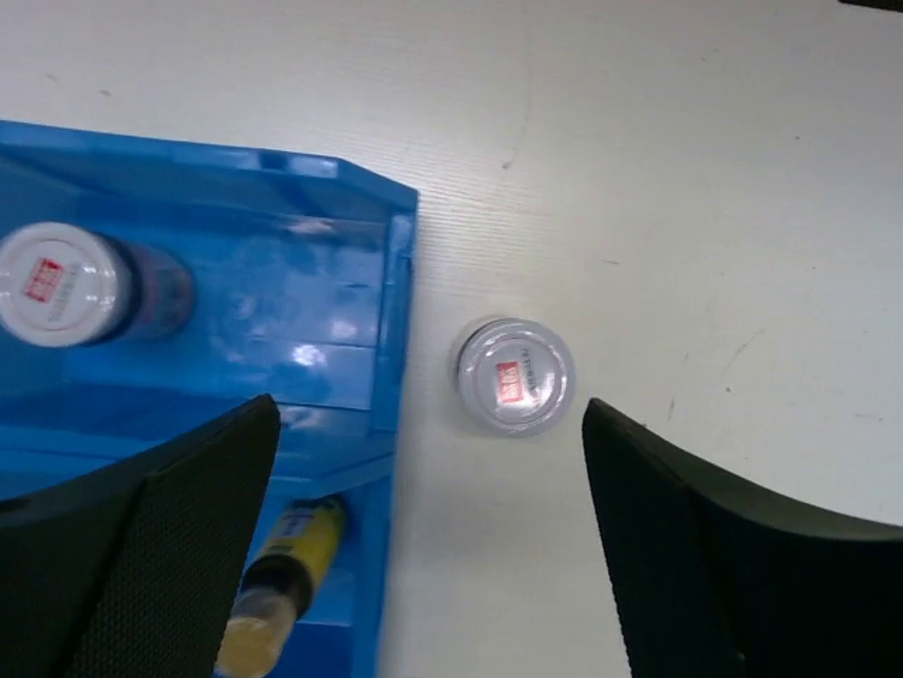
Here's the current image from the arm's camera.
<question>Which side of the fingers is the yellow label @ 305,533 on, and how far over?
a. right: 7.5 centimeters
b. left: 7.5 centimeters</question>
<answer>b</answer>
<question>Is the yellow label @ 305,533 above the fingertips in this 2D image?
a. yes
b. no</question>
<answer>b</answer>
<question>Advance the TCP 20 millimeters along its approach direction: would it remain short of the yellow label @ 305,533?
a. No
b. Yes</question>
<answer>b</answer>
